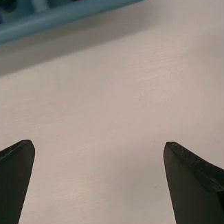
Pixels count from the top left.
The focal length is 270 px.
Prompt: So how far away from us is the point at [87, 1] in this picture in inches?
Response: About 11.6 inches.

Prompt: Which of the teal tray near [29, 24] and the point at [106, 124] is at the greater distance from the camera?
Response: The point at [106, 124].

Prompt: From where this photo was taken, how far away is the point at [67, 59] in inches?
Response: About 15.1 inches.

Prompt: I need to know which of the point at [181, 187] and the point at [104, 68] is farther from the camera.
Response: The point at [104, 68].

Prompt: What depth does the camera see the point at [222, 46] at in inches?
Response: About 16.5 inches.

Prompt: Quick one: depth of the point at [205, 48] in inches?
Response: About 16.4 inches.

